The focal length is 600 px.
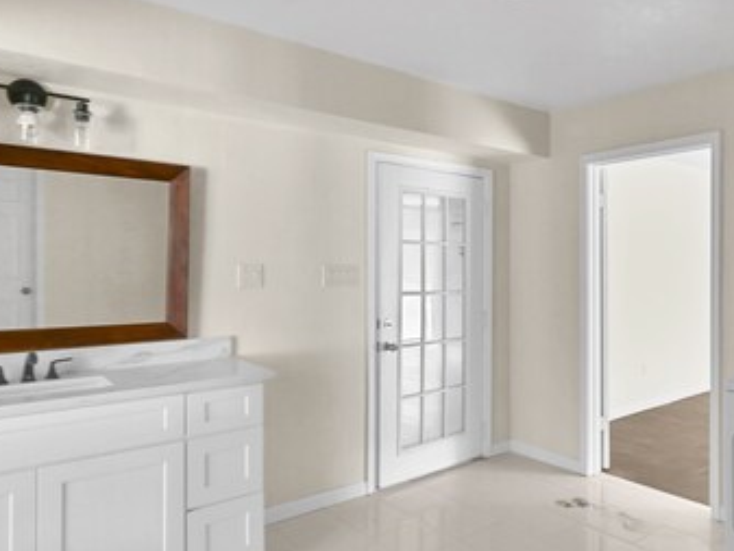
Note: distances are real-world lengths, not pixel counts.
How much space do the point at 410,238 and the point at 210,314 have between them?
49.4 inches

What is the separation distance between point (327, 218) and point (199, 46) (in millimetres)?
1050

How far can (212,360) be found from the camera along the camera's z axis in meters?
2.99

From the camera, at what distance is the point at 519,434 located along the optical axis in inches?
158

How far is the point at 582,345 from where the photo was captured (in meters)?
3.54

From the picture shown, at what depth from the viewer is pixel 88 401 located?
91.7 inches

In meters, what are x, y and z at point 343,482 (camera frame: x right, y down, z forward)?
(-0.11, 1.17, 3.42)

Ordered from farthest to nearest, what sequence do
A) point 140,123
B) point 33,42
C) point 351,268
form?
point 351,268, point 140,123, point 33,42

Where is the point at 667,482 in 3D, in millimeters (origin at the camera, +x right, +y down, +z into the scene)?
(1844, 1276, 3329)

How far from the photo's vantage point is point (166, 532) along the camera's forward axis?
8.05ft

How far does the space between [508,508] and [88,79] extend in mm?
2776

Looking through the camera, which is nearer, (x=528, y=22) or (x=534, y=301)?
(x=528, y=22)

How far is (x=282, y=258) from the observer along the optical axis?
3252 millimetres

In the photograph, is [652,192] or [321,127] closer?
[321,127]

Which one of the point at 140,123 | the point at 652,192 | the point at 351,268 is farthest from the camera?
the point at 652,192

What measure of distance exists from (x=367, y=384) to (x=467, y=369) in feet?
2.59

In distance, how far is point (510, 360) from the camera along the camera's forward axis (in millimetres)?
4075

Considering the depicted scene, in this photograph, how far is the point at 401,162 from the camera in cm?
361

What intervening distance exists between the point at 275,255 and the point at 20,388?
1.21 metres

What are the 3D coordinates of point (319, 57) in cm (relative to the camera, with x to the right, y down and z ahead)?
(-19, -101, 294)

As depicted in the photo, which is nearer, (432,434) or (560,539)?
(560,539)

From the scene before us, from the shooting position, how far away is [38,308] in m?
2.72

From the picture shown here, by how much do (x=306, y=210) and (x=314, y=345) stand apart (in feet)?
2.38
